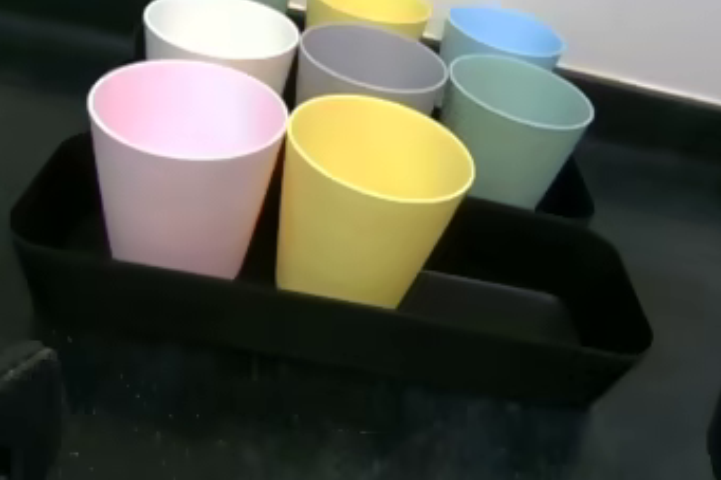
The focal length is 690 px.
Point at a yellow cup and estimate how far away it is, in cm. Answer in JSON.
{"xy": [362, 153], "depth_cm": 33.4}
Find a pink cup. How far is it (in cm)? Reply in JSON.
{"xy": [189, 119], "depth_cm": 31.3}
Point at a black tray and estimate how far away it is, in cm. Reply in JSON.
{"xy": [514, 273], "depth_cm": 36.3}
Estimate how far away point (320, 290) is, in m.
0.30
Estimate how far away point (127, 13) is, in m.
0.52
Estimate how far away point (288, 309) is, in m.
0.28
